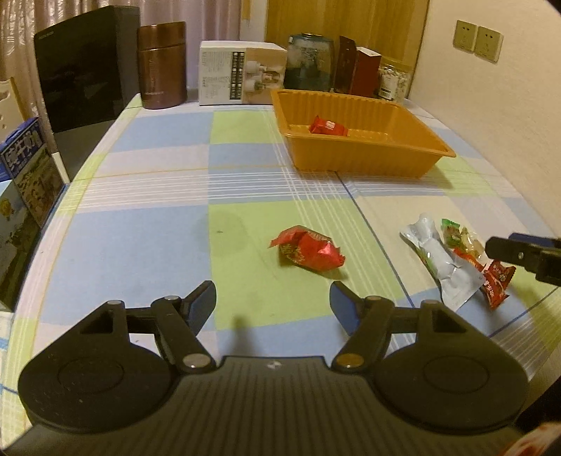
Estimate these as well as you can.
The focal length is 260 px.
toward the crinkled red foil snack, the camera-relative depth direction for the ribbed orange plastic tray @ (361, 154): closer
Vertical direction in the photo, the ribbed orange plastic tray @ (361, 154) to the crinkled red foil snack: down.
